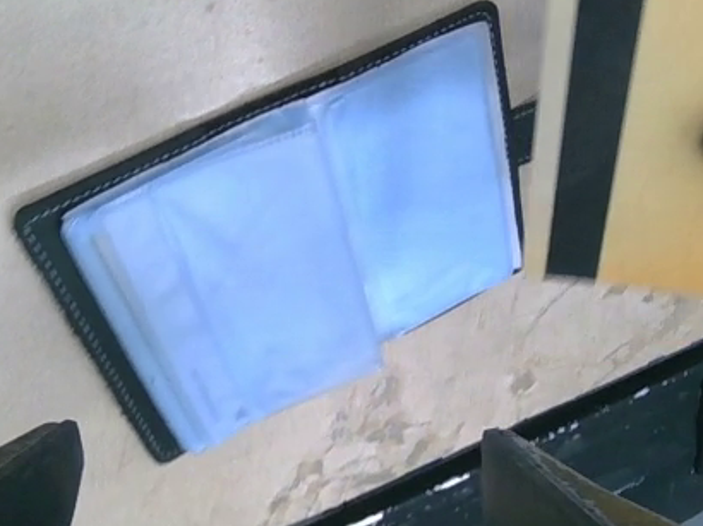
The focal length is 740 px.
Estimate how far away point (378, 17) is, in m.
0.218
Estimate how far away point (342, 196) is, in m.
0.232
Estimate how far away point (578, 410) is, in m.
0.361
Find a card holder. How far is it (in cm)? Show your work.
Location: (307, 227)
Opposite edges: (84, 342), (507, 147)
Span in pixels = sqrt((507 - 84)**2 + (342 - 147)**2) = 466 px
Physical span ~ 15.0 cm
Depth = focal length * physical span / span in pixels = 740 * 15.0 / 466 = 23.8 cm
